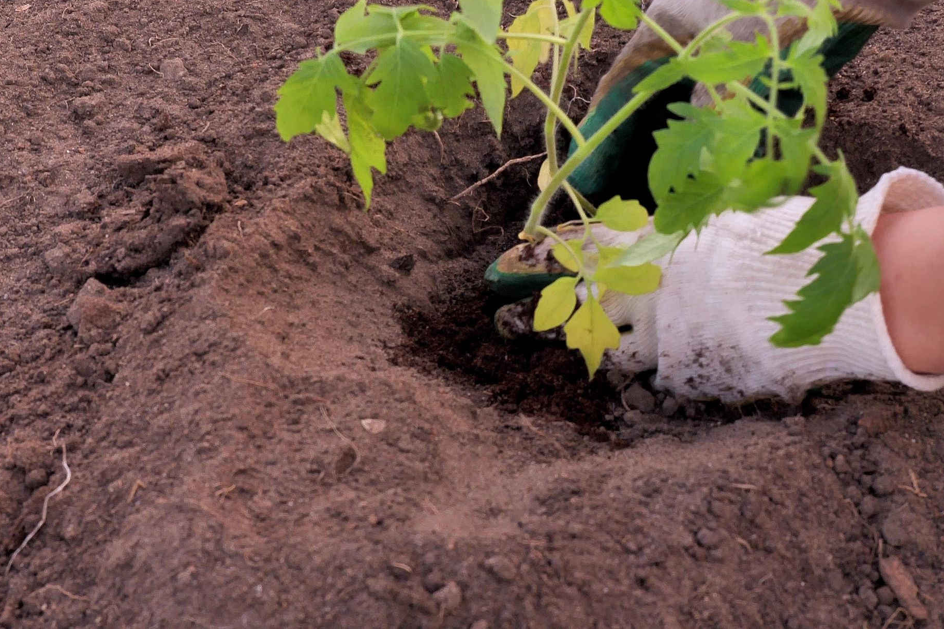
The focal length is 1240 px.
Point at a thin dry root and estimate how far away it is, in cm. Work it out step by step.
Position in the image: (43, 502)
Opposite edges: (10, 571), (65, 444)
Apparent size = √((65 - 10)² + (571 - 444)²) = 138 px
Physical size ≈ 5.4 cm
Depth = focal length × physical size / apparent size = 1240 × 5.4 / 138 = 48.5 cm
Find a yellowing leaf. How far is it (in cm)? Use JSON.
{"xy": [530, 46], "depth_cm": 55.5}
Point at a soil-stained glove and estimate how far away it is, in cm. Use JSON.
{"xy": [742, 306], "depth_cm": 53.2}
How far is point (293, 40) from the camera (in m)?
0.70
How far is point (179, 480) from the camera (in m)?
0.48
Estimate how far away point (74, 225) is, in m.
0.60
